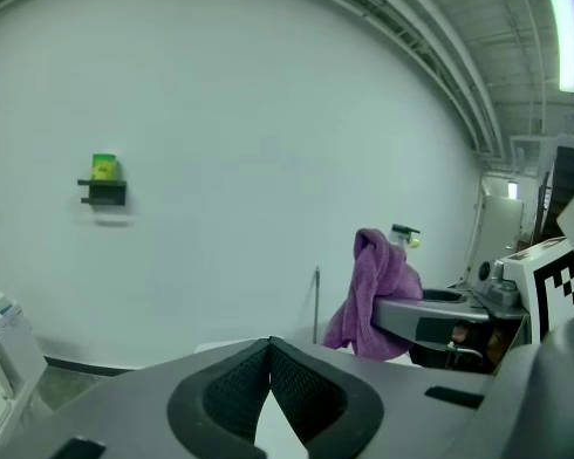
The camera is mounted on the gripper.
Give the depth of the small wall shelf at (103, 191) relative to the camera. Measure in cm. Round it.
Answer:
47cm
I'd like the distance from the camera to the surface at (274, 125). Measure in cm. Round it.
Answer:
77cm
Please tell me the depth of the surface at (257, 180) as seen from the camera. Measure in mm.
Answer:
783mm
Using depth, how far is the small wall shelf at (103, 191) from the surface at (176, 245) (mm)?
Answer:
375mm
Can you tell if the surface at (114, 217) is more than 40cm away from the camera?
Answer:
Yes
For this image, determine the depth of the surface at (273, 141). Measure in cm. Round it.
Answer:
78cm
